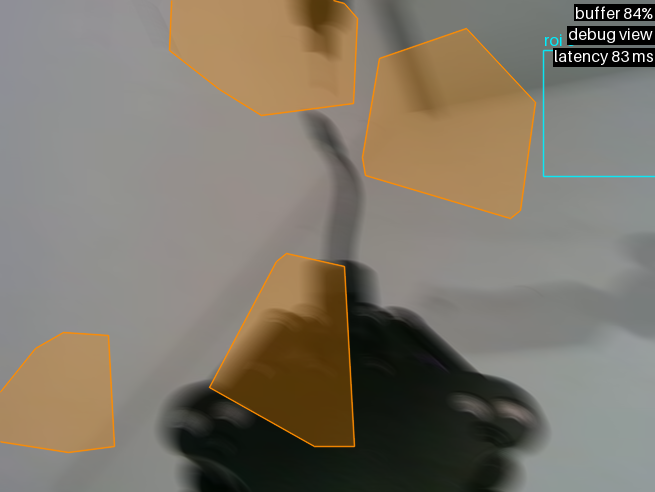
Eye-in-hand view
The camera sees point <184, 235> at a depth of 48.5 centimetres.
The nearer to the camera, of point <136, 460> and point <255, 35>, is point <136, 460>.
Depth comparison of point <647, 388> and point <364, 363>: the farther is point <647, 388>.
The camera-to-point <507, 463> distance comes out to 9.5 centimetres.
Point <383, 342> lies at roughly 13.5 centimetres from the camera.
